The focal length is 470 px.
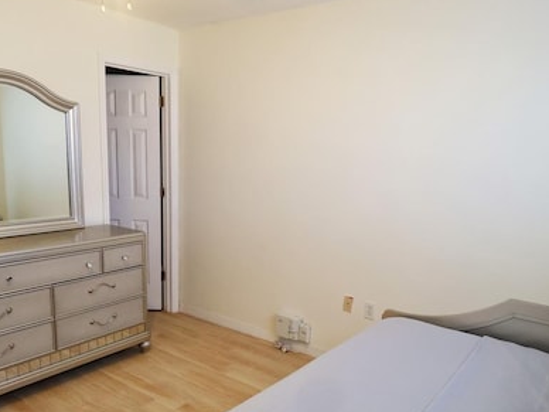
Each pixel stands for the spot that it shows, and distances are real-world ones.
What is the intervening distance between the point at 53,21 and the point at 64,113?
56 cm

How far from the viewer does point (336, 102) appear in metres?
3.03

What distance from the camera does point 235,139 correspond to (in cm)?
354

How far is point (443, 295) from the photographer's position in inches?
107

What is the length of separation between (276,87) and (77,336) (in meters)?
2.08

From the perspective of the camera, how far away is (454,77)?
2.62m

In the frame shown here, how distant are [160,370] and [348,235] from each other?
59.3 inches

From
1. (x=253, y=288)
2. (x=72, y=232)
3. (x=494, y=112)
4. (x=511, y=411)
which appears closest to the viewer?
(x=511, y=411)

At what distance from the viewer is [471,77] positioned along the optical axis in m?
2.57

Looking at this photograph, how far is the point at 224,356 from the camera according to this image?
3.19 m

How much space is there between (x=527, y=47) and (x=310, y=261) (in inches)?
68.7

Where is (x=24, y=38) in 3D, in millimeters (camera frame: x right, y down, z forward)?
(-1511, -1002, 2870)

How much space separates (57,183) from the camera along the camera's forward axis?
306 centimetres

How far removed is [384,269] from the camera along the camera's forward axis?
2918mm

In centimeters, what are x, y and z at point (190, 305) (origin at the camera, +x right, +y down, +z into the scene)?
(-73, 86, 396)

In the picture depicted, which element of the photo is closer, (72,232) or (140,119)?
(72,232)

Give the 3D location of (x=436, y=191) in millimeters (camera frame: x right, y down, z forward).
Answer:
(926, -75, 2707)

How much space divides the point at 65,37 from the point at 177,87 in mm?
958

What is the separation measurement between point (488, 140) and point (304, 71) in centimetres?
125

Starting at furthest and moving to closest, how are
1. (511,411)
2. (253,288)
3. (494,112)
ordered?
1. (253,288)
2. (494,112)
3. (511,411)

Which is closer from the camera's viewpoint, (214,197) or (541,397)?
(541,397)

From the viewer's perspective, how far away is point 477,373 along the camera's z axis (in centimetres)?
156

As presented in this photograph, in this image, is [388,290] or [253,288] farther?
[253,288]
